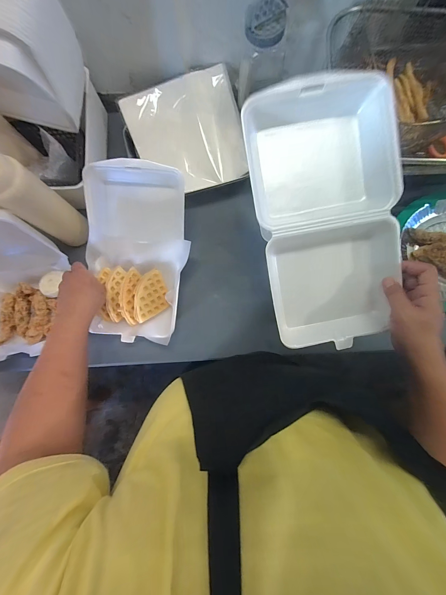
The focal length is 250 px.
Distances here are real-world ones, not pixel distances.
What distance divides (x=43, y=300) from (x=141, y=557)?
1.673 ft

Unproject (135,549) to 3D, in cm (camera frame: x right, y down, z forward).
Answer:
(-5.3, 15.3, 15.1)

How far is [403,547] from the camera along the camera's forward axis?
0.514 feet

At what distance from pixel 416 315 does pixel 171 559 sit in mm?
343

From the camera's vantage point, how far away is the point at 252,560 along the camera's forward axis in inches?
5.78

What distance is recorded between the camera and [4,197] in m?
0.37

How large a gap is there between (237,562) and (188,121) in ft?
2.18

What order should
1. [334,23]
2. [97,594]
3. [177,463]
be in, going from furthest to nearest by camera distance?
[334,23]
[177,463]
[97,594]

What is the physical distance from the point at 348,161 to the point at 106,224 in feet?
1.48

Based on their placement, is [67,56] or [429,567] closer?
[429,567]

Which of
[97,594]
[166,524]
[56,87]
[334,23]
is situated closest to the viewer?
[97,594]

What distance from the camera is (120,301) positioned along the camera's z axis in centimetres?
49.3

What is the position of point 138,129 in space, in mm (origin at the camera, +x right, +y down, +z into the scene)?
(-183, -365, 541)

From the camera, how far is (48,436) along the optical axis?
11.35 inches

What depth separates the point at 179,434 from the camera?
0.23m

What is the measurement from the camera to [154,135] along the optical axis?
546mm

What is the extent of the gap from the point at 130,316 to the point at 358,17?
68.4cm

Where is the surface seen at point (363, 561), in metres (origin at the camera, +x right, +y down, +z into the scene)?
(0.084, 0.158, 0.149)

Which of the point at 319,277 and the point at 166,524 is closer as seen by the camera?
the point at 166,524

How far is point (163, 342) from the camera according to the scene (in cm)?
48.2

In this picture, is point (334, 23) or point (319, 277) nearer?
point (319, 277)

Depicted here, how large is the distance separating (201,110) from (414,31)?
1.401 ft

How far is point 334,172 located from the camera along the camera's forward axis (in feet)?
1.18
